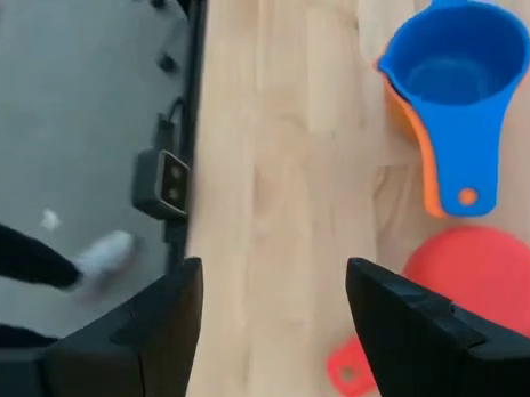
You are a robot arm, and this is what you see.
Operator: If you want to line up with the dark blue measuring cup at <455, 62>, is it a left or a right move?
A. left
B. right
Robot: B
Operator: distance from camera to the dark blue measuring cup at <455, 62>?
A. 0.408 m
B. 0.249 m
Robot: B
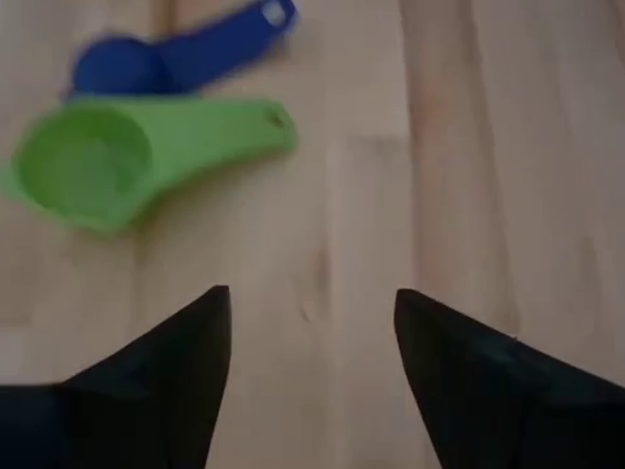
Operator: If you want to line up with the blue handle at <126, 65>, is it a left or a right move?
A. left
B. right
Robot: A
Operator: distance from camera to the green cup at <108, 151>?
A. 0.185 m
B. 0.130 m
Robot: A
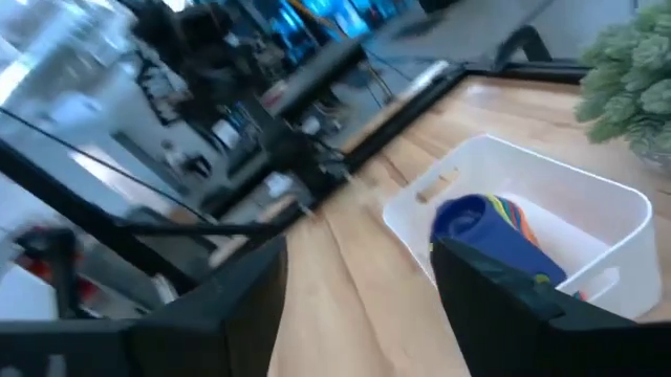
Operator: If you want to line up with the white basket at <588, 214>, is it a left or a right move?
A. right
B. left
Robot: A
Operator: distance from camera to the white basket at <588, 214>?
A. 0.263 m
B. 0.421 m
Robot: A
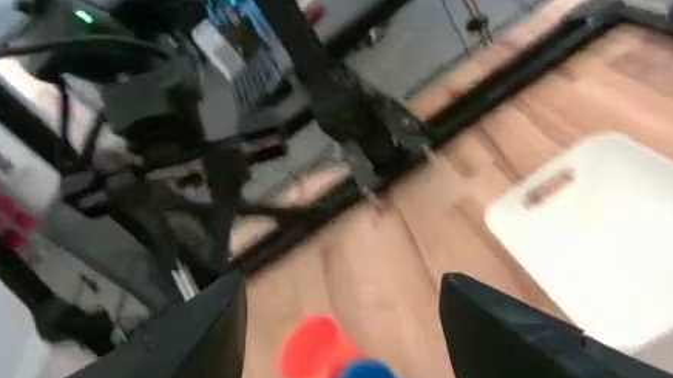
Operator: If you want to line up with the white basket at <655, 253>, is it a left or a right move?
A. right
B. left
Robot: A
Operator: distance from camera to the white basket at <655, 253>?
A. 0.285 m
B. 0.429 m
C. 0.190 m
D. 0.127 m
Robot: B
